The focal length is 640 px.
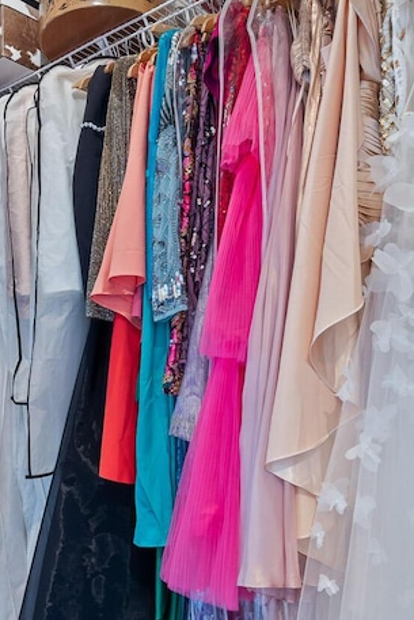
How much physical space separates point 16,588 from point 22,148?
102cm

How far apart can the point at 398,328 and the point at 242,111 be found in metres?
0.47

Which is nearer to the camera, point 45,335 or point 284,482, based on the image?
point 284,482

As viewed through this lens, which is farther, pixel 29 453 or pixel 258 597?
pixel 29 453

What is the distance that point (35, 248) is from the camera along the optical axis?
1362mm

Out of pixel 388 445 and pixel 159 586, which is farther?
pixel 159 586

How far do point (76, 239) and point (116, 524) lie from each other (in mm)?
610

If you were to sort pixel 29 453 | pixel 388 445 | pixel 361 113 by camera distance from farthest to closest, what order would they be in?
1. pixel 29 453
2. pixel 361 113
3. pixel 388 445

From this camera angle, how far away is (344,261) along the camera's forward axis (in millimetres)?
972

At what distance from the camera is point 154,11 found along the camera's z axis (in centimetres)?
145

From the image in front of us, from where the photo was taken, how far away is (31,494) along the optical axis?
4.68 ft

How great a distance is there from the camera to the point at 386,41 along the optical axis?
107 centimetres

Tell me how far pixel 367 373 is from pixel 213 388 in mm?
253

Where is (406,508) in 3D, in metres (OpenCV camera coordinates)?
(0.26, 0.27, 0.86)

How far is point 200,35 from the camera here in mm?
1258

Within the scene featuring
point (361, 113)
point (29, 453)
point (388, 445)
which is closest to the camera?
point (388, 445)

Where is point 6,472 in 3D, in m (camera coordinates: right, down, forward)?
(-0.47, 0.38, 1.41)

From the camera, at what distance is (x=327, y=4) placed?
1.14 m

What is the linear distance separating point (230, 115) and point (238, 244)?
0.25 metres

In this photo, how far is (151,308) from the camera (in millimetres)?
1204

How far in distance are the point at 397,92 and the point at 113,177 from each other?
56cm

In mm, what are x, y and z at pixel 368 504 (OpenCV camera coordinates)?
(216, 266, 877)

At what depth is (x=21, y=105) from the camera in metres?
1.49
